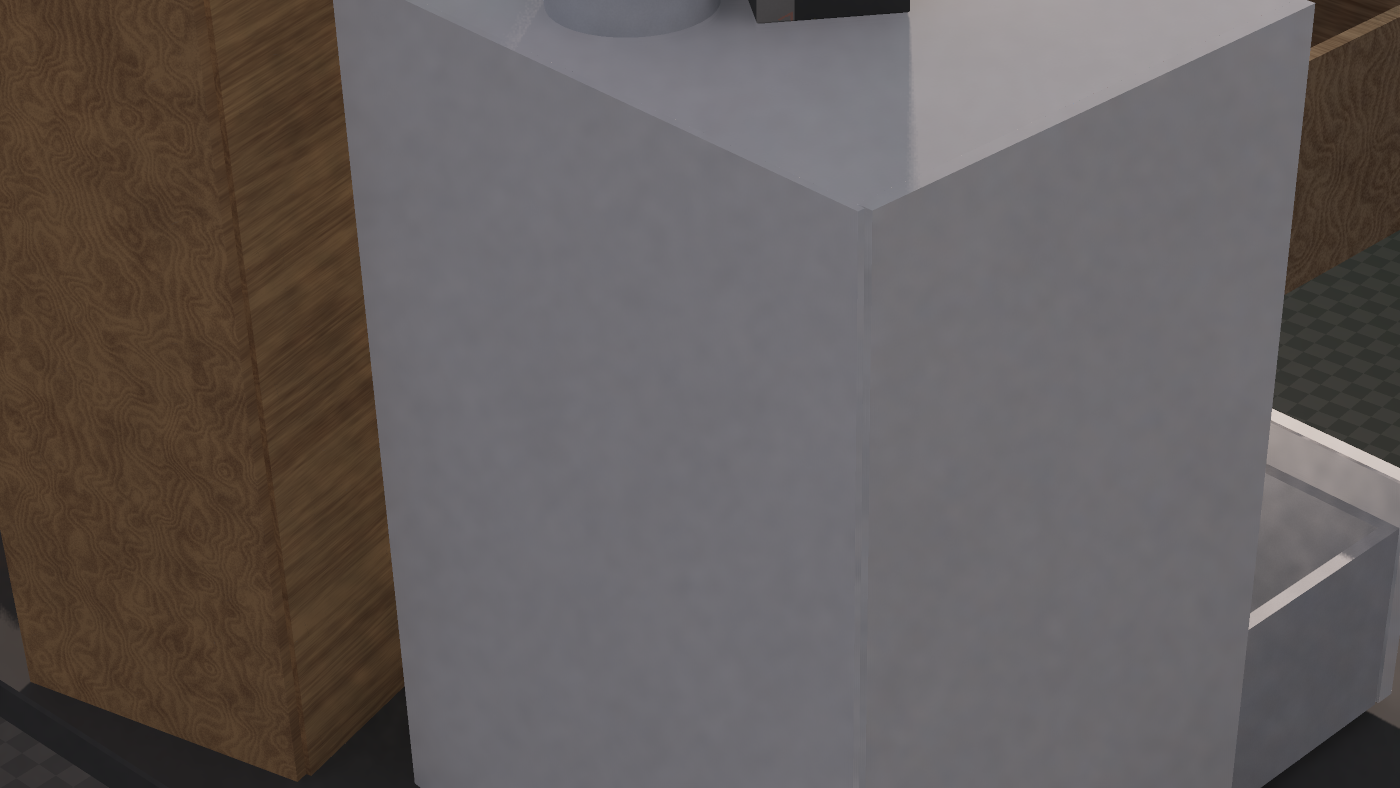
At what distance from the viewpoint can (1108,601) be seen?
1.18 meters

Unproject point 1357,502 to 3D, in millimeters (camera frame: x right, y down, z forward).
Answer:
(350, 58, 1400)

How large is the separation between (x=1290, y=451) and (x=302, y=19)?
576 mm

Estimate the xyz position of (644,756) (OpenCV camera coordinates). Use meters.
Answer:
(-0.026, 0.169, 1.225)

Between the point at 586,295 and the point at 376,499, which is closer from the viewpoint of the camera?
the point at 586,295

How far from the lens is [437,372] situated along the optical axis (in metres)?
1.24

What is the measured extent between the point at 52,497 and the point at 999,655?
554 millimetres

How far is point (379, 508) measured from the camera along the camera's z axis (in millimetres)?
1423

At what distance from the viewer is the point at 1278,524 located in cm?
143.9

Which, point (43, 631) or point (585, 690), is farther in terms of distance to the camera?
point (43, 631)

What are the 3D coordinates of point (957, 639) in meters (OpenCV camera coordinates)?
(0.109, 0.103, 1.109)

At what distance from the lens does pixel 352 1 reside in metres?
1.17

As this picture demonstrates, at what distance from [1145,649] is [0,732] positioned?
1.54m

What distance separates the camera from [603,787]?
1.27 m

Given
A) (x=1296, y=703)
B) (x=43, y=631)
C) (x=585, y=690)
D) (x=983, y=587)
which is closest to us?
(x=983, y=587)

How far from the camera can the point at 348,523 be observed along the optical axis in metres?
1.40

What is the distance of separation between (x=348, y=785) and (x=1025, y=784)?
1.340ft

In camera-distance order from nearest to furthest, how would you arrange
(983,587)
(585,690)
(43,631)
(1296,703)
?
(983,587) → (585,690) → (1296,703) → (43,631)

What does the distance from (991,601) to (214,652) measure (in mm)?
483

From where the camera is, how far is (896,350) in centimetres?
100.2

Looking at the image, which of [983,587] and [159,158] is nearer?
[983,587]

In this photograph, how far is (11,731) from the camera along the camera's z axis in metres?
2.48

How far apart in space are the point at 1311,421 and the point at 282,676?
5.721 ft
